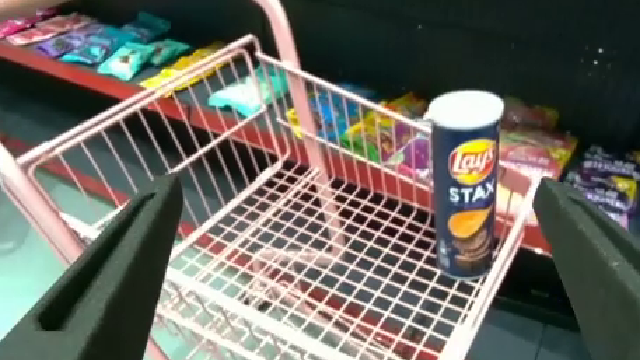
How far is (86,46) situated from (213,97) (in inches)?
20.54

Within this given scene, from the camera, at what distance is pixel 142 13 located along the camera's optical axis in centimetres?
135.4

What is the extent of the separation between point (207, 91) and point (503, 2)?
0.65m

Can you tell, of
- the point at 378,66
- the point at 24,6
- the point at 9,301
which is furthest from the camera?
the point at 9,301

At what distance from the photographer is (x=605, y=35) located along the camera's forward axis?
30.92 inches

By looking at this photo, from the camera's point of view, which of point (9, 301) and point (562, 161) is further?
point (9, 301)

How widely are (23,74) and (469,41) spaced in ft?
7.12

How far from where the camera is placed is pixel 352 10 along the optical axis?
3.318 feet

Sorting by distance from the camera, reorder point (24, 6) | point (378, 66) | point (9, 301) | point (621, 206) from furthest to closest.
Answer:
1. point (9, 301)
2. point (378, 66)
3. point (621, 206)
4. point (24, 6)

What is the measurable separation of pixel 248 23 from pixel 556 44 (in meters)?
0.71

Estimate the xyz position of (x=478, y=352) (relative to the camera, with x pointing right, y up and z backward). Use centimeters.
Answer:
(35.3, -38.4, -97.6)

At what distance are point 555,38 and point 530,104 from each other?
0.14 metres

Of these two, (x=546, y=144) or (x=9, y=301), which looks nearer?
(x=546, y=144)

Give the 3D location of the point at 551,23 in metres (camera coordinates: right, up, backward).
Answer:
(0.413, 0.278, -0.819)

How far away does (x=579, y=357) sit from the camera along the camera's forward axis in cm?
95.3

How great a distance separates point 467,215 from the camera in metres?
0.47

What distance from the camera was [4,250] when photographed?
151.1cm

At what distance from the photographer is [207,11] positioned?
1221 mm

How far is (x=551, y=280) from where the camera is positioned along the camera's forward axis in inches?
39.78

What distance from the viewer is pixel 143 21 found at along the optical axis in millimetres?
1350

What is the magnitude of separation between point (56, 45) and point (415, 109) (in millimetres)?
1043

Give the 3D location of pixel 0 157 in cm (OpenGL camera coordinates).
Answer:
(-28.1, 1.9, -40.5)

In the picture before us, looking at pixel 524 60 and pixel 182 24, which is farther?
pixel 182 24
